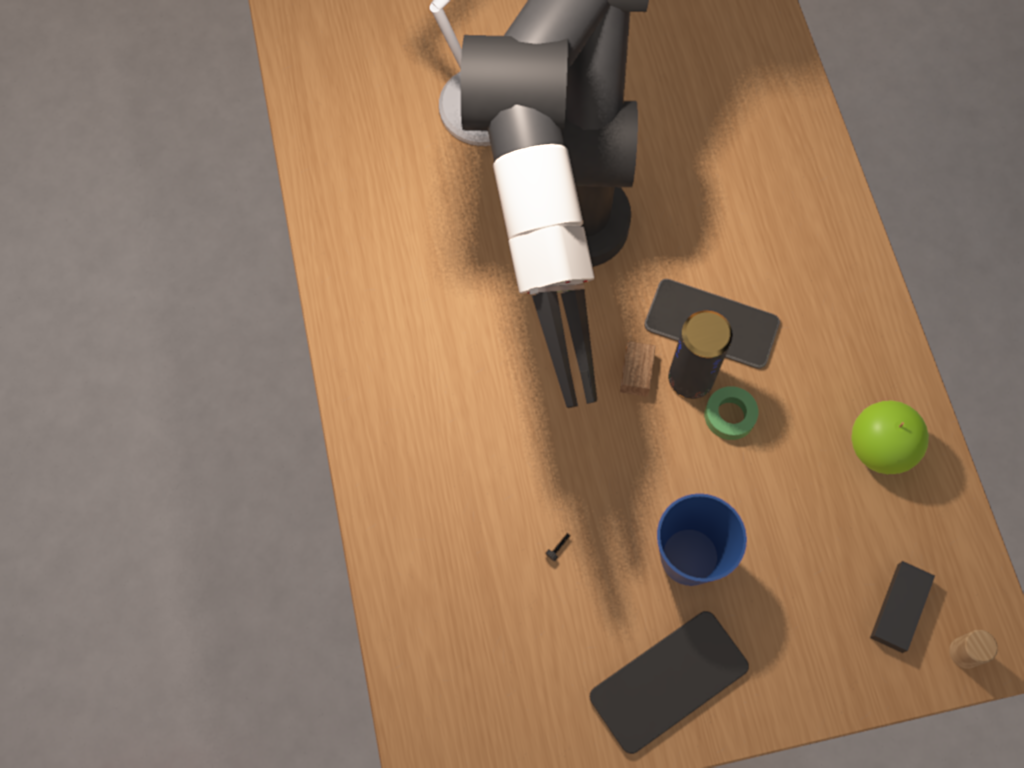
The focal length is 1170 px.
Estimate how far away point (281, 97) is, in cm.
148.3
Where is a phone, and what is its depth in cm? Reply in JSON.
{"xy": [741, 316], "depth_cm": 136.1}
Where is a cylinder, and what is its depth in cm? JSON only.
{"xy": [973, 649], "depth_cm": 118.2}
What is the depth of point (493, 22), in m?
1.522
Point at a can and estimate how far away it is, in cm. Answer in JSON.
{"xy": [699, 354], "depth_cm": 121.2}
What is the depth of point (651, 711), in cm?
120.3
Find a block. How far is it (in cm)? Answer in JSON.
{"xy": [902, 607], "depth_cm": 122.8}
